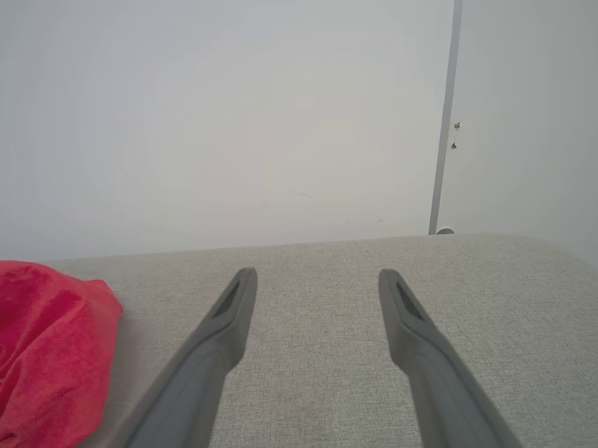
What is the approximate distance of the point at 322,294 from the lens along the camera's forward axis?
309 mm

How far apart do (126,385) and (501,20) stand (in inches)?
26.25

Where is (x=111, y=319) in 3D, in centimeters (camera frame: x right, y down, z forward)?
(-14.6, 7.5, 24.5)

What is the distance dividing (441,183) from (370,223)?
157mm

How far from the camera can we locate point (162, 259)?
417 mm

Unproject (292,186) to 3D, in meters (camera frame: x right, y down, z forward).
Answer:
(-0.011, -0.067, 0.563)

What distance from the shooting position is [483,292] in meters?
0.300

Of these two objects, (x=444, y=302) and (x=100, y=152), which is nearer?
(x=444, y=302)

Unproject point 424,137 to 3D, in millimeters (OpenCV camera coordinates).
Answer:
(217, -150, 521)

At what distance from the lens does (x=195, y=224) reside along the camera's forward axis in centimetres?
59.6

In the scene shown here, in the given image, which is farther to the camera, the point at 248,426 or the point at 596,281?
the point at 596,281

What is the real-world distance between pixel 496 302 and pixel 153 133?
543mm

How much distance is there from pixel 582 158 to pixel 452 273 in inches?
18.33

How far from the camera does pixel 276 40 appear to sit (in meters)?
0.457

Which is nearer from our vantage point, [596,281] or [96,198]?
[596,281]

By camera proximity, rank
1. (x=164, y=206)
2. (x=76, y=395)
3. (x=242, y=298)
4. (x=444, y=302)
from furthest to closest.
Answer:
1. (x=164, y=206)
2. (x=444, y=302)
3. (x=76, y=395)
4. (x=242, y=298)

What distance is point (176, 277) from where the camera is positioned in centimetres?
36.3

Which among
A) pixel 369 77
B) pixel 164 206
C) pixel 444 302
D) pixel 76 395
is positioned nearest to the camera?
pixel 76 395

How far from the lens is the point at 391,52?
462 millimetres

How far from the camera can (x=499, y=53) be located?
1.568 ft

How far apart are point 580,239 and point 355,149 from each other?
543 mm

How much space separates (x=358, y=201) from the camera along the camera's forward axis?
57.4 cm

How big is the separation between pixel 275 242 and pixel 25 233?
1.597 ft
